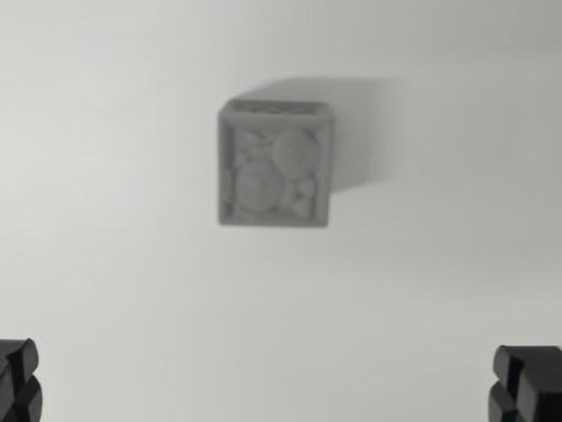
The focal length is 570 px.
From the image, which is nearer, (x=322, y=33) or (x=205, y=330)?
(x=322, y=33)

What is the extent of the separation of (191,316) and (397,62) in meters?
0.188

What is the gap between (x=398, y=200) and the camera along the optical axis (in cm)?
32.3

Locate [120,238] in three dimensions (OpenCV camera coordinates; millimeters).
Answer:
(-93, 16, 330)

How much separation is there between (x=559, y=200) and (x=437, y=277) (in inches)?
3.13

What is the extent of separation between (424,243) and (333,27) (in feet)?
0.430

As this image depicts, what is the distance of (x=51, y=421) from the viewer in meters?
0.365

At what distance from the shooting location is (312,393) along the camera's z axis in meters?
0.359

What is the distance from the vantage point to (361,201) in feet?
1.060

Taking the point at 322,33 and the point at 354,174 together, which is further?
the point at 354,174

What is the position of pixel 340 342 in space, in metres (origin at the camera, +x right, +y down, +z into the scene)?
(0.036, 0.080, 0.349)

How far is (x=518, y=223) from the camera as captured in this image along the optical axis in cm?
32.7

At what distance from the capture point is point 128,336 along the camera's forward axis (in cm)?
34.8

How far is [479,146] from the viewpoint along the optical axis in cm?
31.5

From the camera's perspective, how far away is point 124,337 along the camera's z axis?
34.8 centimetres

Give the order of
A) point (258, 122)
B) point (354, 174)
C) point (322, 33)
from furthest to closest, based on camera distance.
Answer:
1. point (354, 174)
2. point (322, 33)
3. point (258, 122)

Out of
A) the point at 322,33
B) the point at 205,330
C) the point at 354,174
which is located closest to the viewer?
the point at 322,33

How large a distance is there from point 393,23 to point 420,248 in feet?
0.414

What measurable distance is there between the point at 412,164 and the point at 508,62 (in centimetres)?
7.1

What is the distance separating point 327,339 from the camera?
1.141ft

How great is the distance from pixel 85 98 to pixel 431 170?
0.633ft

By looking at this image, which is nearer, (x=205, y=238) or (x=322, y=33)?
(x=322, y=33)

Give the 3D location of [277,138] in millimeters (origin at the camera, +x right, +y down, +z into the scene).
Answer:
(-2, -34, 263)
